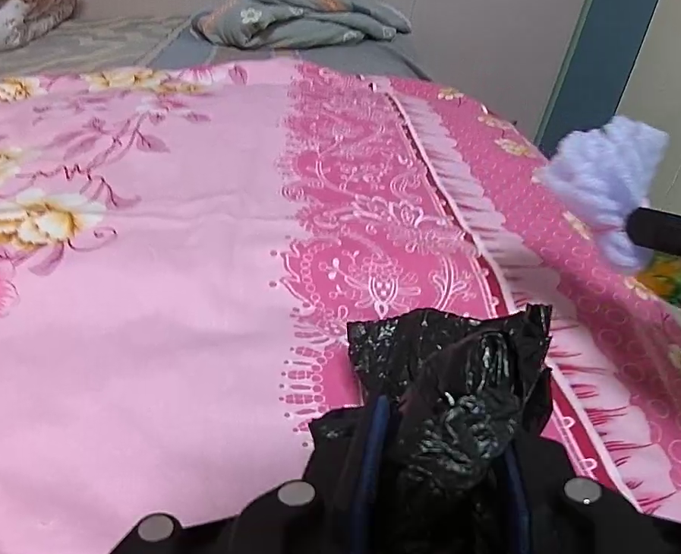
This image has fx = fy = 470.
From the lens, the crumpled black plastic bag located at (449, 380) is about 4.3 inches away.
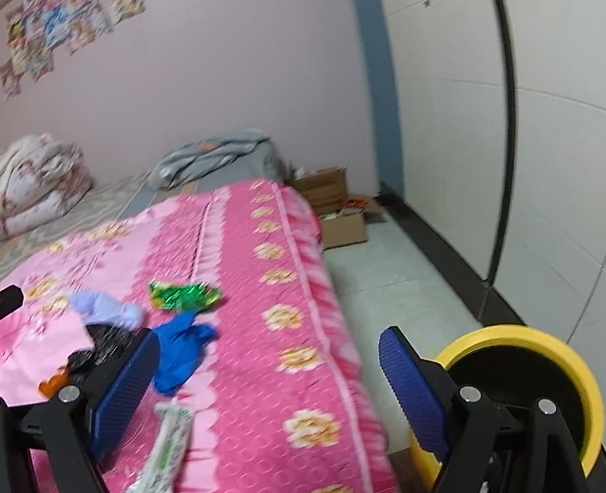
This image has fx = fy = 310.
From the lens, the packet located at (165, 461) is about 7.6 inches away.
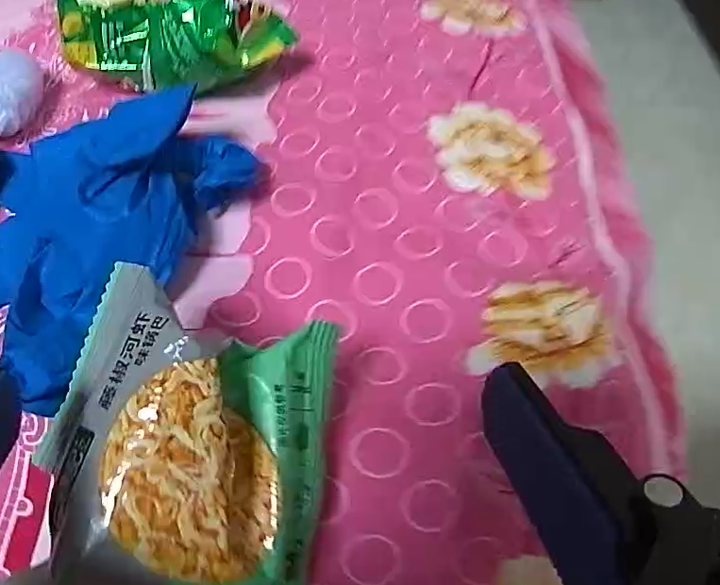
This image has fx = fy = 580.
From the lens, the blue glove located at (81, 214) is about 6.7 inches away.
